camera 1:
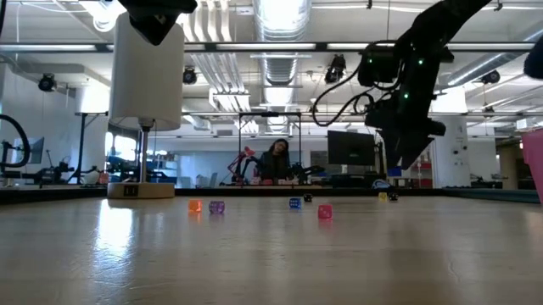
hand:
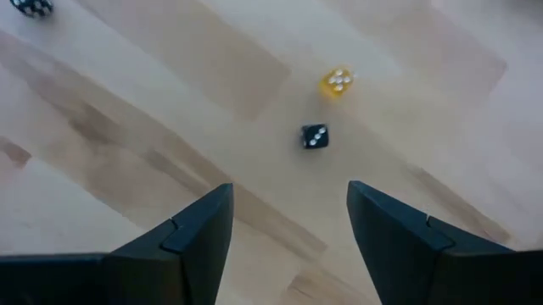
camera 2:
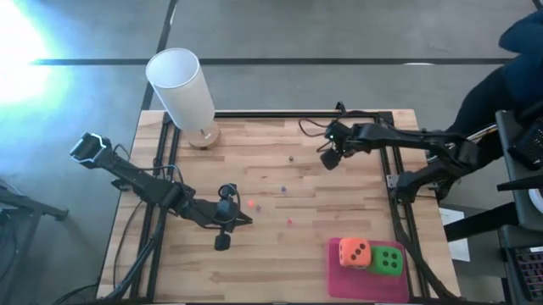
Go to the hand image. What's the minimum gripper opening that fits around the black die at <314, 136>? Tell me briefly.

The real-world width of the black die at <314, 136> is close to 1.5 cm.

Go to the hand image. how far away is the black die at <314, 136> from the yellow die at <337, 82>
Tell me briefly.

From the yellow die at <337, 82> to the black die at <314, 136> it is 3.6 cm.

